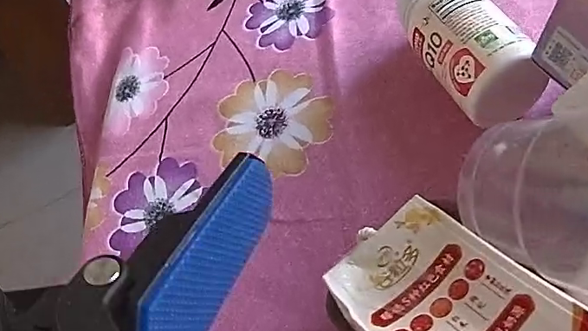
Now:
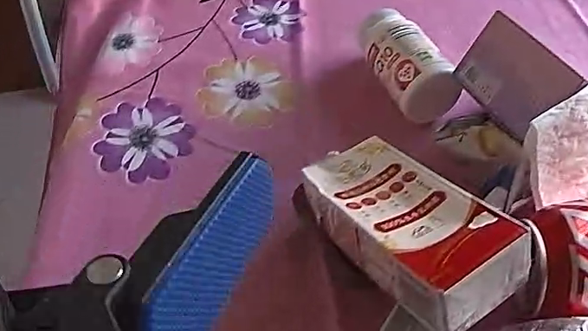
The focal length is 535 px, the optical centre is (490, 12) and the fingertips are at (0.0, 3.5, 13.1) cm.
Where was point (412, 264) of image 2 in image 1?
out of view
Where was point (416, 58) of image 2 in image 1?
[476, 45]
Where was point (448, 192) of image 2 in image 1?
[535, 296]
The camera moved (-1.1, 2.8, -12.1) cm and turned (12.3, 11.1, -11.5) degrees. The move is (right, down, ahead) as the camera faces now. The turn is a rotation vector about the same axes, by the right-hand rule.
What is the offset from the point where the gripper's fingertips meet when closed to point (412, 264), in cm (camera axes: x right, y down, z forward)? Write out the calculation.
Same point in image 1: out of view, so can't triangulate
Estimated depth ≈ 19.4 cm
Right of the camera ≈ -3.1 cm
Down from the camera ≈ 10.0 cm
From the fingertips = (right, down, depth) − fingertips = (-3.1, 10.0, 19.4) − (0.0, 3.5, 13.1) = (-3.1, 6.5, 6.3) cm
Would the fingertips close on that exact spot? no
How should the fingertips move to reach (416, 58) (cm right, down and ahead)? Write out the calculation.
Same point in image 1: (476, 45)
Lens distortion: small
Corrected for the turn = (476, 45) rotated by (-12.3, -11.1, 11.5) degrees = (349, 151)
Shift in y = 151 − 58 = 93 px
Pixels from centre = 151 − 12 = 139 px
Depth = (focal length × move down − pixels from centre × move ahead) ÷ shift = (535 × 2.8 − 139 × (-12.1)) ÷ 93 = (1498 − (-1681.9)) ÷ 93 = 3179.9 ÷ 93 = 34.2 cm
Right of the camera = (x − centre x) × depth ÷ focal length = (416 − 490) × 34.2 ÷ 535 = -4.7 cm
Down from the camera = (y − centre y) × depth ÷ focal length = (58 − 12) × 34.2 ÷ 535 = 2.9 cm
From the fingertips = (right, down, depth) − fingertips = (-4.7, 2.9, 34.2) − (0.0, 3.5, 13.1) = (-4.7, -0.6, 21.1) cm
Would the fingertips close on that exact spot? no
